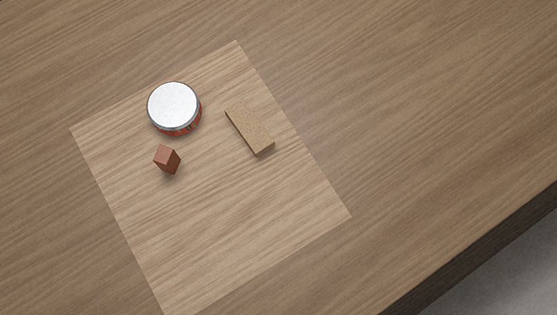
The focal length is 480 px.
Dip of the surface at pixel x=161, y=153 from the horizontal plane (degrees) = 0
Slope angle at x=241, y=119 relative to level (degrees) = 0
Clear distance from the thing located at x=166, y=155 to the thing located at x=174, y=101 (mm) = 32
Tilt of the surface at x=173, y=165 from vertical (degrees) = 0
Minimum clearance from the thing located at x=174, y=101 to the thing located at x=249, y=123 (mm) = 39
